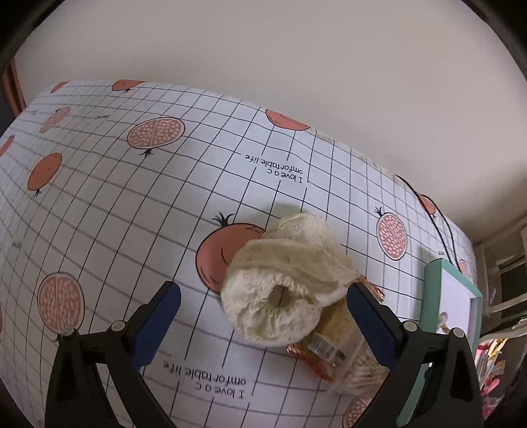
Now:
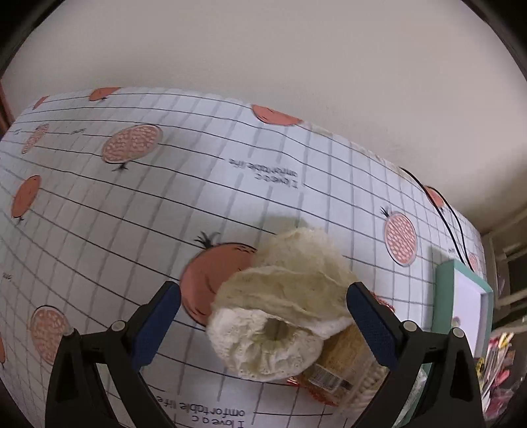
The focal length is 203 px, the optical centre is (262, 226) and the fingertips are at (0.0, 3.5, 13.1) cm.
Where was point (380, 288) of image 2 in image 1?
[371, 276]
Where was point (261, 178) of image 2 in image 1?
[271, 173]
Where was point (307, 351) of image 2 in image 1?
[307, 318]
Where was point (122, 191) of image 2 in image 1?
[147, 172]
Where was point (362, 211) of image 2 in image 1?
[358, 208]
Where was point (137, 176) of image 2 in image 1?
[162, 161]
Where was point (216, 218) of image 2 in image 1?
[232, 202]
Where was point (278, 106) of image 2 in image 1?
[287, 112]
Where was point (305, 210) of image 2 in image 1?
[308, 202]
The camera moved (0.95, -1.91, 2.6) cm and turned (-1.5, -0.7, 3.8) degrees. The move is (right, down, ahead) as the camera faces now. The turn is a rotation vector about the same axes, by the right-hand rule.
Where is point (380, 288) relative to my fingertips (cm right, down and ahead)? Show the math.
In image 1: (371, 276)
Lens distortion: too large to triangulate
Depth by eye ≈ 16.5 cm
Right of the camera ≈ 11.4 cm
Down from the camera ≈ 6.0 cm
From the fingertips = (right, down, depth) - fingertips = (11.4, 6.0, 16.5) - (0.0, 3.5, 13.1) = (11.4, 2.5, 3.4) cm
Would closing now pinch that exact spot? no
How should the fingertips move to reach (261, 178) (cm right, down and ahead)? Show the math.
In image 1: (271, 173)
Lens distortion: too large to triangulate
Depth by eye ≈ 18.4 cm
Right of the camera = (x - centre x) × depth / focal length = (261 - 262) × 18.4 / 203 = -0.1 cm
Down from the camera = (y - centre y) × depth / focal length = (178 - 226) × 18.4 / 203 = -4.4 cm
From the fingertips = (right, down, depth) - fingertips = (-0.1, -4.4, 18.4) - (0.0, 3.5, 13.1) = (-0.1, -7.9, 5.3) cm
Would closing now pinch that exact spot? no
